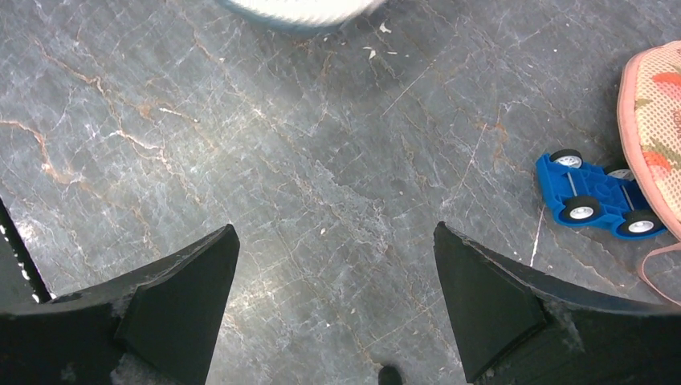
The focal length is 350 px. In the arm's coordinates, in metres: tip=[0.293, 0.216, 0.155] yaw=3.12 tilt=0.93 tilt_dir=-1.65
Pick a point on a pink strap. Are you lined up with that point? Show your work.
Pink strap: at (674, 248)
Spot straight below the gripper: (324, 219)
Gap right in the picture ≈ 0.269 m
Gap up in the picture ≈ -0.020 m
Picture right, in the arm's axes = (cos(yaw), sin(yaw)) = (cos(3.12), sin(3.12)) = (-1.000, 0.022)
Picture up, in the arm's axes = (-sin(yaw), cos(yaw)) = (-0.022, -1.000)
Move = gap right × picture right + gap up × picture up = 0.269 × (-1.000, 0.022) + (-0.020) × (-0.022, -1.000) = (-0.269, 0.026) m
Goal = tip + move = (0.293, 0.216) + (-0.269, 0.026) = (0.024, 0.242) m
Length of the move = √((-0.269)² + 0.026²) = 0.270 m
Lined up (within 0.02 m)? 0.270 ≥ 0.02, so no
